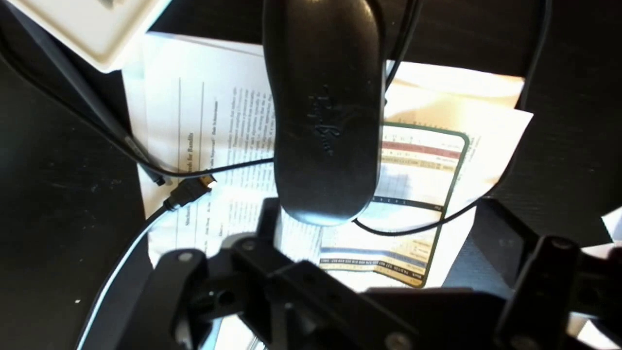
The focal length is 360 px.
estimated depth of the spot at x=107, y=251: 13.0 inches
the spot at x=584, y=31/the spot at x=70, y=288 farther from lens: The spot at x=70, y=288
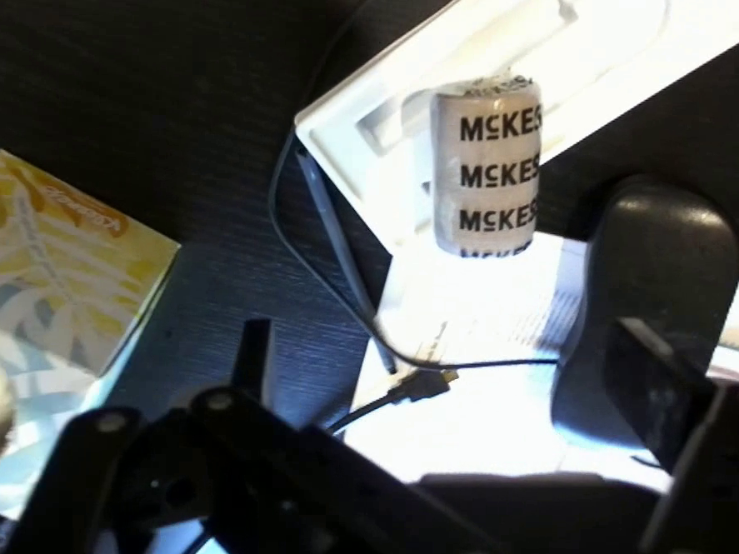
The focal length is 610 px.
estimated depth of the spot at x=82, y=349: 10.0 inches
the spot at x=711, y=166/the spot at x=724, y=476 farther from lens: The spot at x=711, y=166
